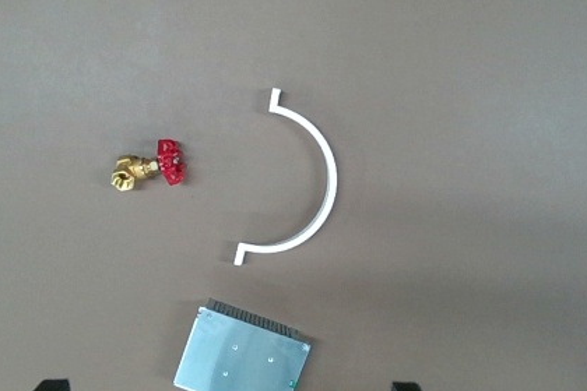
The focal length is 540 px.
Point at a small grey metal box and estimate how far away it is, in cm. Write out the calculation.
Pixel: (241, 362)
Endpoints: (188, 340), (298, 379)
Apparent size = sqrt((298 - 188)^2 + (379 - 340)^2) = 117 px
Actual size: about 13.1 cm
Depth = focal length * actual size / apparent size = 540 * 13.1 / 117 = 60.5 cm
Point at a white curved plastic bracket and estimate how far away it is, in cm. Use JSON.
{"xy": [331, 178], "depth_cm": 59.2}
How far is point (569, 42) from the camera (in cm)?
58.6
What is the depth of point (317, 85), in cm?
59.8
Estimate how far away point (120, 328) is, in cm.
63.9
